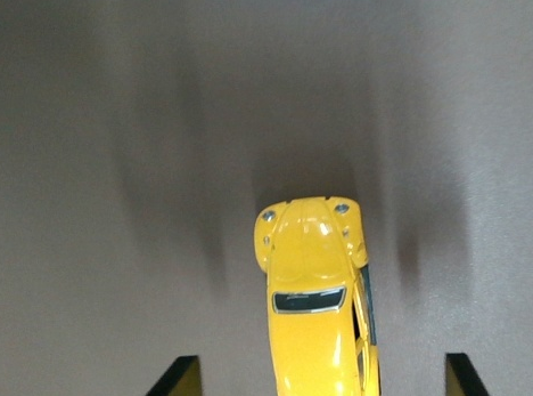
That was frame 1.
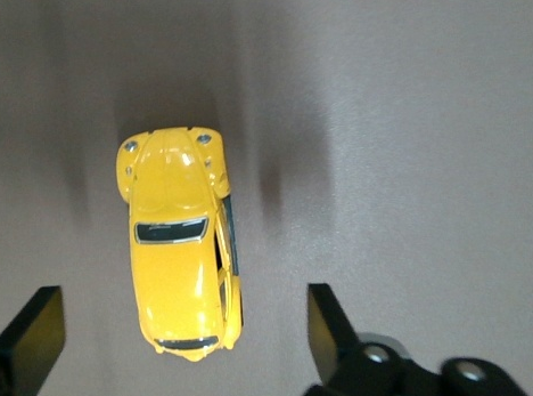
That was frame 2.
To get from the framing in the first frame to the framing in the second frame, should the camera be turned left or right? right
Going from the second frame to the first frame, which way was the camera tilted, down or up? up
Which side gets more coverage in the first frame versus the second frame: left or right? left
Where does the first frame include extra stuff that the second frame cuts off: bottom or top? top
